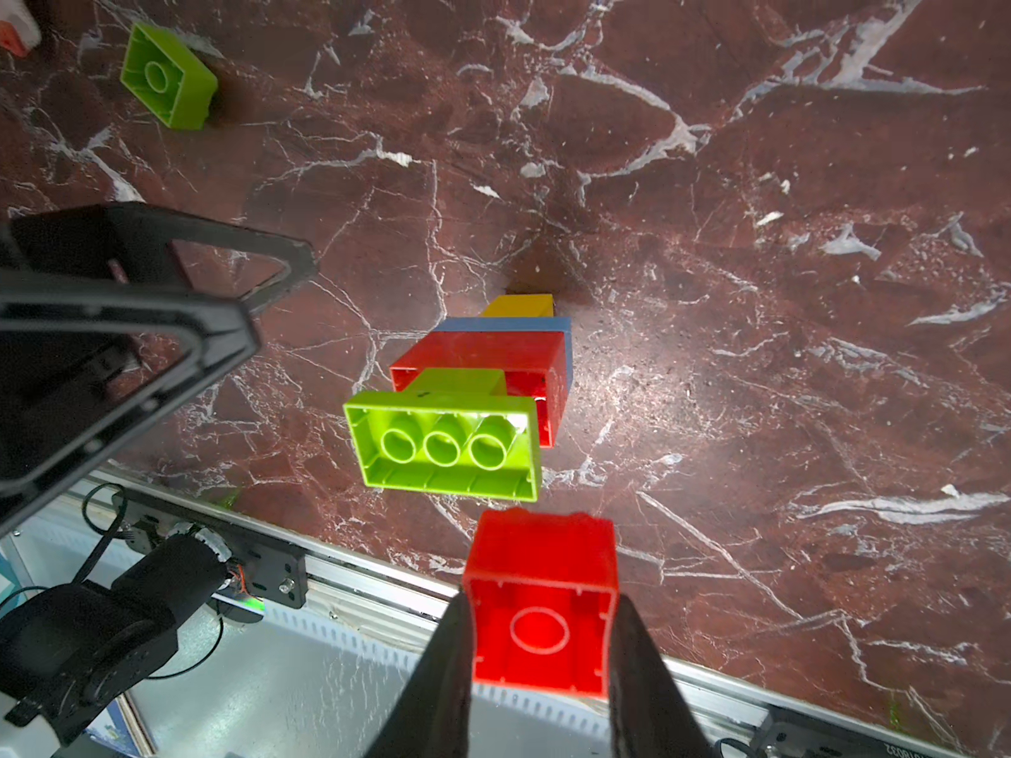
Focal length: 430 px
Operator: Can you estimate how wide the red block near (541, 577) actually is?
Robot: 33 mm
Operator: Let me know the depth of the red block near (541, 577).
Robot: 87 mm
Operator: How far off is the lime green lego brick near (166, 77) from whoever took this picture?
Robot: 231 mm
